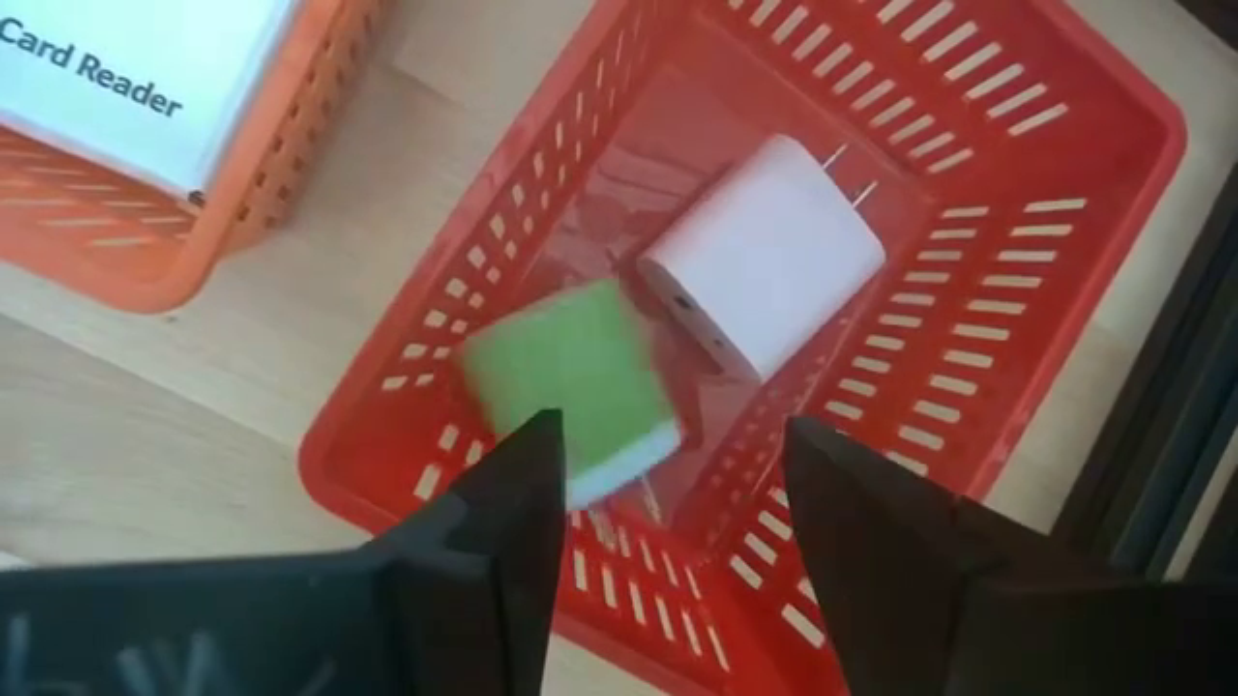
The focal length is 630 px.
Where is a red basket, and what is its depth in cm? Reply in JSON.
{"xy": [995, 134], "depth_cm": 15.4}
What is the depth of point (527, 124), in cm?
10.5
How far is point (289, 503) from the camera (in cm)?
15.2
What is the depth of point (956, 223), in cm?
17.2
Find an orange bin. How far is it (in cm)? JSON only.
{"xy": [126, 242], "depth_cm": 9.9}
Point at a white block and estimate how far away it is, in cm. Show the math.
Position in the image: (770, 252)
Endpoints: (705, 195), (824, 322)
Size in pixels = √((824 − 705)² + (322 − 195)²) = 174 px
Physical size ≈ 4.1 cm
Depth = focal length × physical size ÷ size in pixels = 630 × 4.1 ÷ 174 = 14.8 cm
